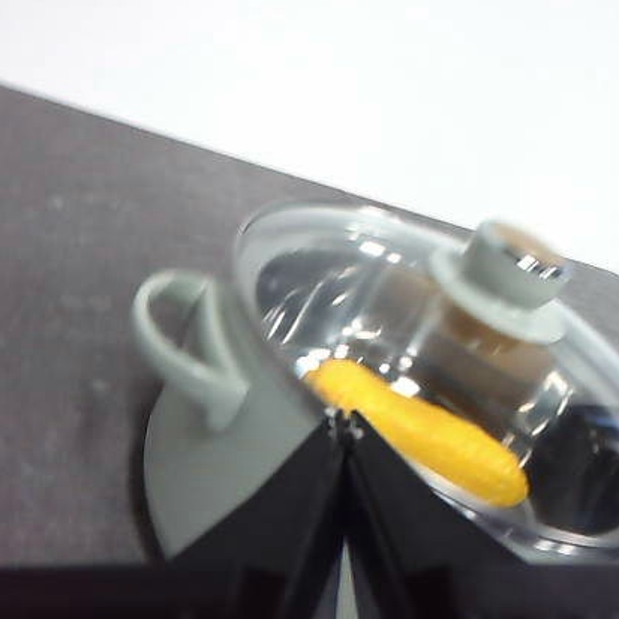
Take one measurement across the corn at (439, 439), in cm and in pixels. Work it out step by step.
Actual span ≈ 12.9 cm
Edges: (317, 368), (527, 490)
Span in pixels = sqrt((527 - 317)^2 + (490 - 368)^2) = 243 px
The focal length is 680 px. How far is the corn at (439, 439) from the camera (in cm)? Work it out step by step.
Distance from the camera = focal length * actual span / span in pixels = 680 * 12.9 / 243 = 36.1 cm
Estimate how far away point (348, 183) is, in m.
0.889
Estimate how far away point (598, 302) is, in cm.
94.6
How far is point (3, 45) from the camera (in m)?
0.672
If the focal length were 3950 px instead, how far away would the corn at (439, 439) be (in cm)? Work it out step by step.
Distance from the camera = focal length * actual span / span in pixels = 3950 * 12.9 / 243 = 209.7 cm
